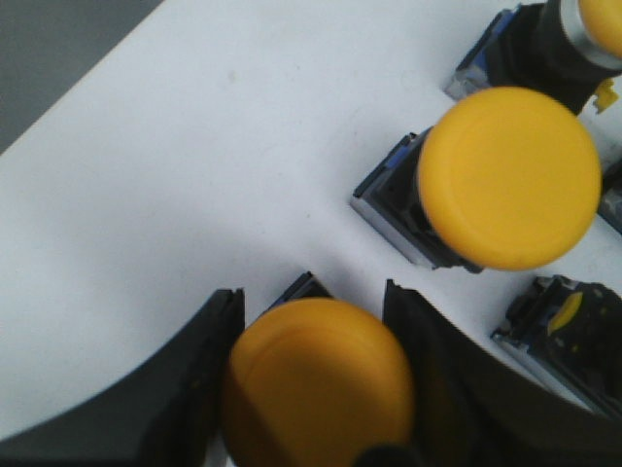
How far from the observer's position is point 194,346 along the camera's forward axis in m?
0.089

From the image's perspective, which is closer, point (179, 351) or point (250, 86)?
point (179, 351)

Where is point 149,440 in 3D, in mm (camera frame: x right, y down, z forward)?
(-20, 28, 59)

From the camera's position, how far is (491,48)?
148mm

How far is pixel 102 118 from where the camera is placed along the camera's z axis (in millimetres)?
163

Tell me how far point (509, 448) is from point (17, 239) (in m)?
0.156

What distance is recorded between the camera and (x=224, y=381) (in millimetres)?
93

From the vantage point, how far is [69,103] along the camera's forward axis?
162 mm

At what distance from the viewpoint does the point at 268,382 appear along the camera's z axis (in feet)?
0.291

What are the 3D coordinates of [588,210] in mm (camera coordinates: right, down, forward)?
(56, 0, 98)

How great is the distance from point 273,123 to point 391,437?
0.366 feet

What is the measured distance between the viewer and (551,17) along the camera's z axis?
122 millimetres

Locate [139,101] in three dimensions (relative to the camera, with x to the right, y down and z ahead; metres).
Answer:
(-0.059, -0.038, 0.164)

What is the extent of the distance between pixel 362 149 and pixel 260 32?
0.180 ft

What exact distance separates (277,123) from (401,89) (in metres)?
0.047

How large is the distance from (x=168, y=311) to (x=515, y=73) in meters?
0.132

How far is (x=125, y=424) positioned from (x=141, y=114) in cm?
12.3

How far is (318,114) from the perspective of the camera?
0.170m

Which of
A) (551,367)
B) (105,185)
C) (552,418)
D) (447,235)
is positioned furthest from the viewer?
(105,185)

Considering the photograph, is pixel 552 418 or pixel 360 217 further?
pixel 360 217

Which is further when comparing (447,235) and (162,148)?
(162,148)

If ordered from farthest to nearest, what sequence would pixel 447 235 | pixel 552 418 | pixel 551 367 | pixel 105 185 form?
pixel 105 185, pixel 551 367, pixel 447 235, pixel 552 418

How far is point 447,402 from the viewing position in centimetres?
8.2
